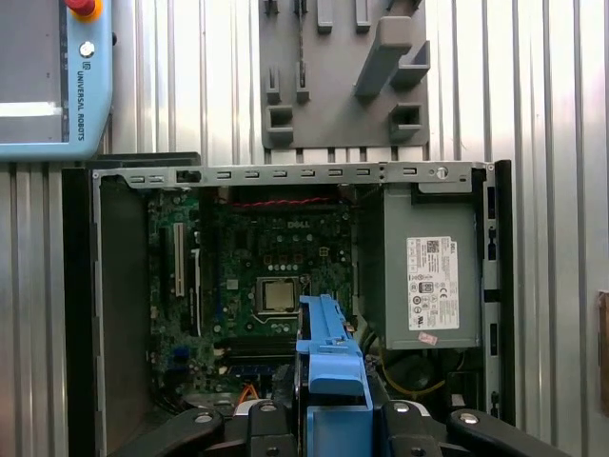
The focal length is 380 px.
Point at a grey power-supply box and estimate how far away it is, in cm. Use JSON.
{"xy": [430, 276], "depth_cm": 31.5}
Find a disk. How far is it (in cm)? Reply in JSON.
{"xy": [328, 347], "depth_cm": 15.1}
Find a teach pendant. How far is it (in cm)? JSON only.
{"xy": [52, 76], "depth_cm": 43.2}
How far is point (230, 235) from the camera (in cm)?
45.3
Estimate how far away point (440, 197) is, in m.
0.313
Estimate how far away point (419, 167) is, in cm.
30.2
